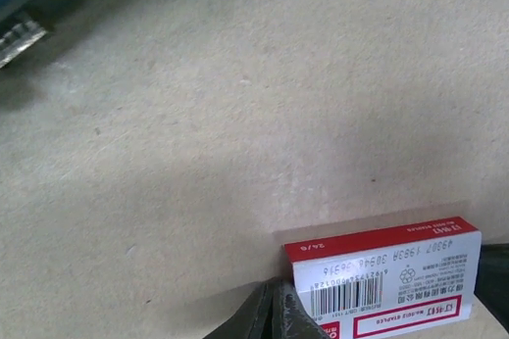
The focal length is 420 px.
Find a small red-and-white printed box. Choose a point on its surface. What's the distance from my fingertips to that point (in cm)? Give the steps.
Where the fingertips would meet: at (275, 288), depth ≈ 14.8 cm
Small red-and-white printed box: at (384, 280), depth ≈ 14.4 cm
Ahead = object depth - fingertip depth = 14.4 - 14.8 = -0.4 cm
Right of the fingertips ≈ 3.7 cm
Down from the fingertips ≈ -0.3 cm
Distance = √(ahead² + right² + down²) = √((-0.4)² + 3.7² + (-0.3)²) = 3.7 cm
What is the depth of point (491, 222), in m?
0.165
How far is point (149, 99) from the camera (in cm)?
11.7
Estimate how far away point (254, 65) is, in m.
0.121
